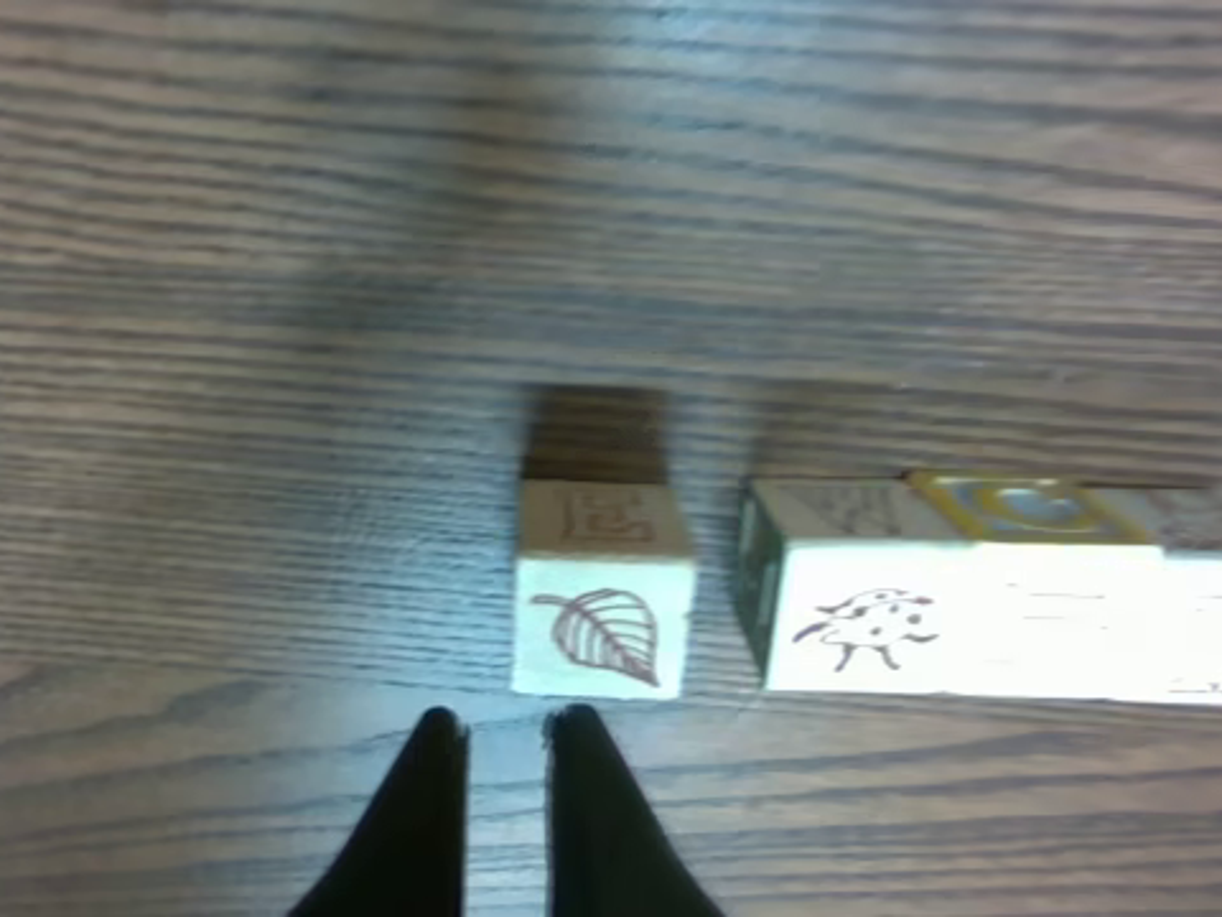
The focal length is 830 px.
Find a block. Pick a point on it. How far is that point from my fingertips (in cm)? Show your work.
Where the fingertips would meet: pixel (489, 753), depth ≈ 9.5 cm
Block: pixel (604, 543), depth ≈ 13.8 cm
Forward = object depth − fingertip depth = 13.8 − 9.5 = 4.3 cm
Right of the fingertips ≈ 1.9 cm
Down from the fingertips ≈ -2.0 cm
Total distance = √(forward² + right² + down²) = √(4.3² + 1.9² + (-2.0)²) = 5.1 cm
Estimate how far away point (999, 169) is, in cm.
13.8
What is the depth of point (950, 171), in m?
0.14
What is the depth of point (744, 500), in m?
0.16
